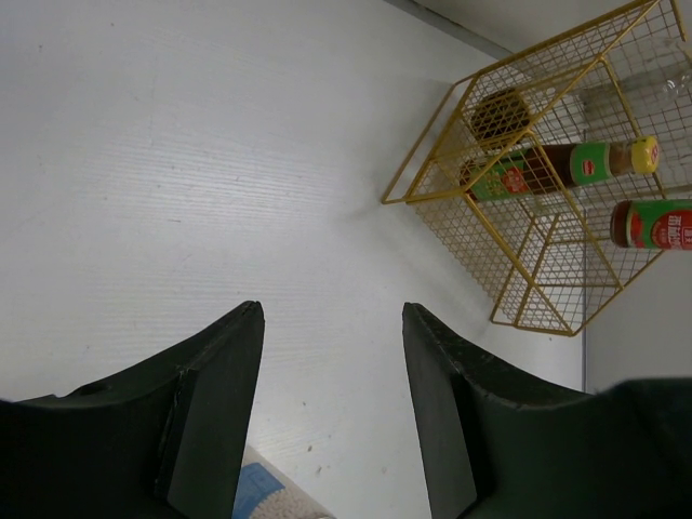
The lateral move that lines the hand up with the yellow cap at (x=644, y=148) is 0.260 m right.
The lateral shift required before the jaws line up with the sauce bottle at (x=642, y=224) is 0.302 m right.
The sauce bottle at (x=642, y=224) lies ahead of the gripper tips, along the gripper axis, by 0.214 m.
